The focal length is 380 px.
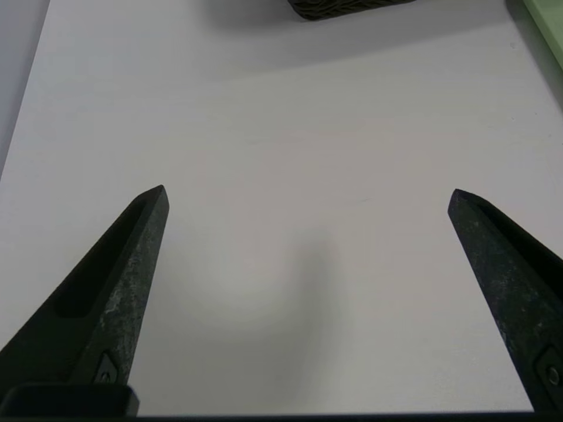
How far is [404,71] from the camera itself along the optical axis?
0.280 metres

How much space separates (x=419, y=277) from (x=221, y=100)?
19.7 centimetres

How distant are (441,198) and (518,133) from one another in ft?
0.226

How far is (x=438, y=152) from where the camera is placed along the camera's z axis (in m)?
0.248

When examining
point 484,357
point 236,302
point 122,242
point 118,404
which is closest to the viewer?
point 118,404

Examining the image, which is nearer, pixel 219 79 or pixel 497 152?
pixel 497 152

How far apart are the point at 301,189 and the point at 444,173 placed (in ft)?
0.303

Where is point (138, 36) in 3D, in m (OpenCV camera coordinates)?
(-0.135, -0.165, 0.352)

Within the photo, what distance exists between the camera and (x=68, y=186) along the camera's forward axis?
290mm

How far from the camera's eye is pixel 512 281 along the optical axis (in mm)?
87

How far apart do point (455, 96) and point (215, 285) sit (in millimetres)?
208

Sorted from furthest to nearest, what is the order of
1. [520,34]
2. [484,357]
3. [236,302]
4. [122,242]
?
1. [520,34]
2. [236,302]
3. [484,357]
4. [122,242]

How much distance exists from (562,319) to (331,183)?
186 millimetres

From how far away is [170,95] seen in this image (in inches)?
12.27

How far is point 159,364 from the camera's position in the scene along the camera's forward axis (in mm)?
222

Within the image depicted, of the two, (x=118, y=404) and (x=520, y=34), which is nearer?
(x=118, y=404)

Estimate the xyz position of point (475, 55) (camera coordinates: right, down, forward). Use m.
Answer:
(0.142, -0.114, 0.276)

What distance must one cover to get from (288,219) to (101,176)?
6.01 inches

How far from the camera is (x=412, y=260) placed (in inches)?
8.73

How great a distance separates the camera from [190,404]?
0.210 m

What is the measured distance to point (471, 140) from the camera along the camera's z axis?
0.247m

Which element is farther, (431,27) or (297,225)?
(431,27)

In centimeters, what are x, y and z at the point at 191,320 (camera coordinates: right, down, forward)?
(-5.5, 6.6, 23.0)
